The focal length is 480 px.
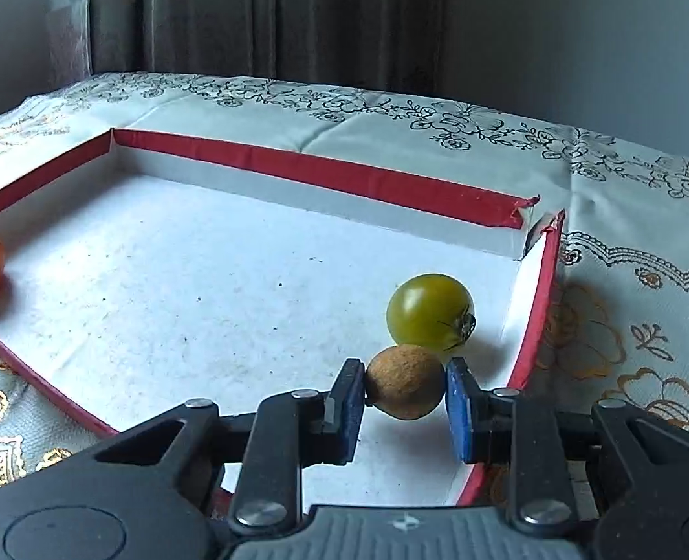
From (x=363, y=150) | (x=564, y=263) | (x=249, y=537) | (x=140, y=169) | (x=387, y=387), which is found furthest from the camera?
(x=363, y=150)

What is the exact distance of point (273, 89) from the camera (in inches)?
20.94

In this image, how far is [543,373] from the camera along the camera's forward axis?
0.19 metres

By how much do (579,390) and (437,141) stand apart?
27.3cm

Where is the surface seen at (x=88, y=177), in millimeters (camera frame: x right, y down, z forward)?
(-196, -73, 325)

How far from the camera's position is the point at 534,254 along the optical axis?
22.6 cm

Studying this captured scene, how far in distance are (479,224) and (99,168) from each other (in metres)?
0.28

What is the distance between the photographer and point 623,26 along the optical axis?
2.558 feet

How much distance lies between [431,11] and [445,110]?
2.645 ft

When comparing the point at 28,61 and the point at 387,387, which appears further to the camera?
the point at 28,61

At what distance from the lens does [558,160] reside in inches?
14.80

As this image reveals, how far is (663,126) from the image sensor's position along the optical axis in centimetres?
81.5

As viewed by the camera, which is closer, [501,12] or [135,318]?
[135,318]

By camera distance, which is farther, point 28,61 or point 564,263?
point 28,61

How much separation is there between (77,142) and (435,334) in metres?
0.41

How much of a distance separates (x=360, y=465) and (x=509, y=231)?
5.85 inches

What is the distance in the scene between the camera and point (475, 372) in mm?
186

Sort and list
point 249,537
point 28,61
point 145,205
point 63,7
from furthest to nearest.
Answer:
point 28,61, point 63,7, point 145,205, point 249,537

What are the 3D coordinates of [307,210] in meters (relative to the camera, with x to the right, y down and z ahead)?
(-0.022, -0.041, 0.289)

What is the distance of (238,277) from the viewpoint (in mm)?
241

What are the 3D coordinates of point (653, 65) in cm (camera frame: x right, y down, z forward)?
(62.3, -44.0, 77.3)

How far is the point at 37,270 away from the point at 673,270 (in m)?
0.38

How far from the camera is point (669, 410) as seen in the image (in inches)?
6.51
